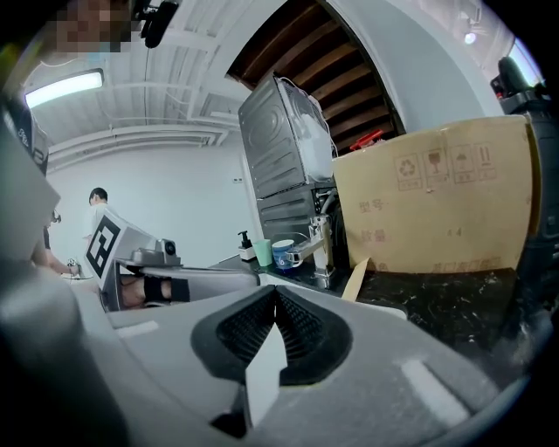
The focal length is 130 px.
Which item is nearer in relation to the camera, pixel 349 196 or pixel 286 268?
pixel 349 196

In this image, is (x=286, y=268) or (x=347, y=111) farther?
(x=347, y=111)

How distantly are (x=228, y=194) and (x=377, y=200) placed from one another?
2460 mm

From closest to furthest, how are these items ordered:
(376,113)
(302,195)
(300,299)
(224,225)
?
(300,299) → (302,195) → (376,113) → (224,225)

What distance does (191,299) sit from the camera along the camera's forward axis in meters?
0.087

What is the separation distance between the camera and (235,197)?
97.14 inches

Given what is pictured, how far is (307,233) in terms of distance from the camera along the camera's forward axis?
732mm

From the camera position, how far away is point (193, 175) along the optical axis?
1977 mm

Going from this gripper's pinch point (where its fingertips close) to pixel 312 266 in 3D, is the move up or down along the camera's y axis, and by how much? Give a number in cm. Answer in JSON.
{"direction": "down", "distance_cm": 9.1}

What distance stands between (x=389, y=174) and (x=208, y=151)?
2.755 meters

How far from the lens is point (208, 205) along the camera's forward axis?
2.115 metres

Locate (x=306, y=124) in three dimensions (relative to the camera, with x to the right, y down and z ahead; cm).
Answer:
(17.8, -59.5, 69.8)

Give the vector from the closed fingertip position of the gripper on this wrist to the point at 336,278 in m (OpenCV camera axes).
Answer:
(0.161, 0.097, 0.203)

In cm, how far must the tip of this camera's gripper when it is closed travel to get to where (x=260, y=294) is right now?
2.0

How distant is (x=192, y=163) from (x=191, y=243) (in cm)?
136.3

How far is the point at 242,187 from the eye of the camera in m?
2.581

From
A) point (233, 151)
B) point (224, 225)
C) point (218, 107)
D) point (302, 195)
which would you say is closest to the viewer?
point (302, 195)

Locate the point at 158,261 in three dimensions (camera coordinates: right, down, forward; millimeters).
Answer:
(-125, 43, 109)

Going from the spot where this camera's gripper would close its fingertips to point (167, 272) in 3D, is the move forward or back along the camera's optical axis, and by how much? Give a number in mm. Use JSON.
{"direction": "back", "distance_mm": 21}

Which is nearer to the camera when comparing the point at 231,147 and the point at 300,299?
the point at 300,299

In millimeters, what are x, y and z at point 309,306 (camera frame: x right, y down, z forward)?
(20, 52, 71)

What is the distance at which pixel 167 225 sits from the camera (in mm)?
1660

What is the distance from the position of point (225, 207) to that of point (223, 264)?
74.53 inches

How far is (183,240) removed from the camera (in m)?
1.802

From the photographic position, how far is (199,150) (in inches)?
80.85

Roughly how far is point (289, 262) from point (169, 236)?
2.096 metres

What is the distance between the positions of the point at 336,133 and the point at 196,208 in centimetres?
242.8
